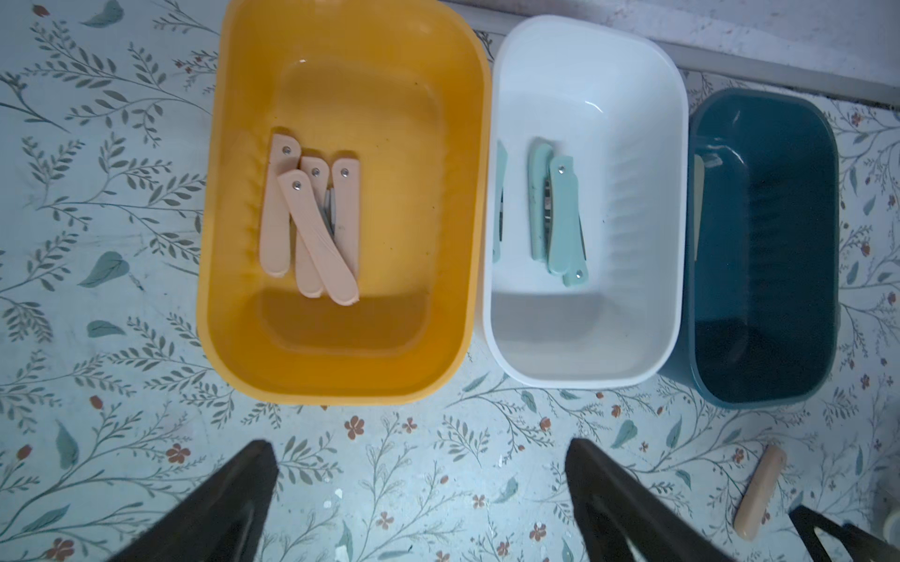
(1) Need to align with the yellow box near (221,219): what's my horizontal and vertical correction?
A: 4.6 inches to the right, then 1.4 inches up
B: 4.6 inches to the left, then 1.4 inches up
C: 4.6 inches to the right, then 1.4 inches down
D: 4.6 inches to the left, then 1.4 inches down
Solution: B
(2) Is my hand nearer to the white box near (585,379) or to the dark blue box near (759,388)?
A: the dark blue box
B: the white box
Solution: B
(3) fingertips to the yellow box near (221,219), forward component along the approach axis only?
A: 9.2 inches
B: 19.1 inches
C: 4.5 inches
Solution: C
